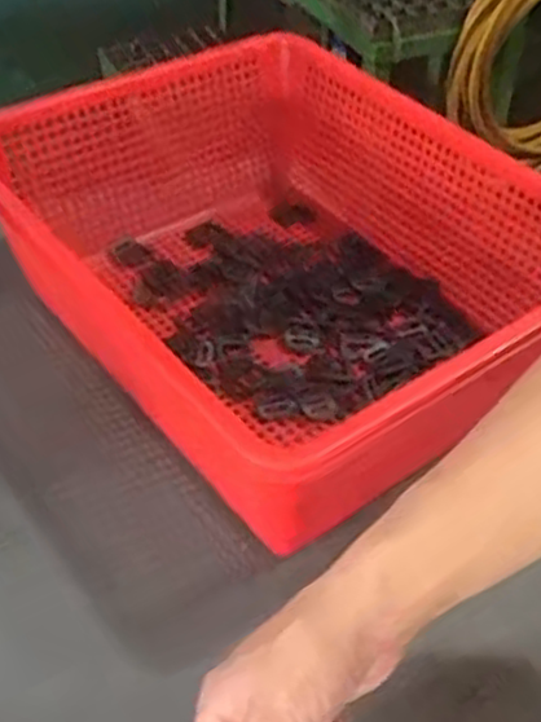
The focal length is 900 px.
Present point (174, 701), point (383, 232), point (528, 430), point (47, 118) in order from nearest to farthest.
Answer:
1. point (528, 430)
2. point (174, 701)
3. point (47, 118)
4. point (383, 232)

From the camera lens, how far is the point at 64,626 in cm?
49.8

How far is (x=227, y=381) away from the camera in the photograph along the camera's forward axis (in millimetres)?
618

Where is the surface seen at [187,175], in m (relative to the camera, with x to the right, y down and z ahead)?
(-0.068, -0.152, 0.739)

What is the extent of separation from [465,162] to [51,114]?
0.298 meters

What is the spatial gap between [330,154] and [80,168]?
8.06 inches

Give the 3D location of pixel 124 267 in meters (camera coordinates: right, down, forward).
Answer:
(-0.114, -0.074, 0.715)

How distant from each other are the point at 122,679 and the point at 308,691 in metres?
0.165

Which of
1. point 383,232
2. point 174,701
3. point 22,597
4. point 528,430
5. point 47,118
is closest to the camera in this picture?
point 528,430

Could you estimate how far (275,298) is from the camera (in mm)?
687

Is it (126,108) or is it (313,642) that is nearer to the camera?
(313,642)

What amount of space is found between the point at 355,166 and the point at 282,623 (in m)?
0.458

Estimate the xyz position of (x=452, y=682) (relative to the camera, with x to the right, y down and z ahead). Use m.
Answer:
(0.095, 0.167, 0.467)

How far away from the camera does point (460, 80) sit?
1.358 m

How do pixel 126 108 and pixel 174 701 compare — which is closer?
pixel 174 701

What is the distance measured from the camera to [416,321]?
0.659 metres

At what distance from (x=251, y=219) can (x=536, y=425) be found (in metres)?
0.471

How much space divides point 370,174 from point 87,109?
0.737ft

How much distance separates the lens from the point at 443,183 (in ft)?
2.195

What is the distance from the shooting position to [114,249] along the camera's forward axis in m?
0.724

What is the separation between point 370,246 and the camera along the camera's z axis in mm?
728

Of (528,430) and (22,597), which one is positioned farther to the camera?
(22,597)

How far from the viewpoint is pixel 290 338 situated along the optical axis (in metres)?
0.652
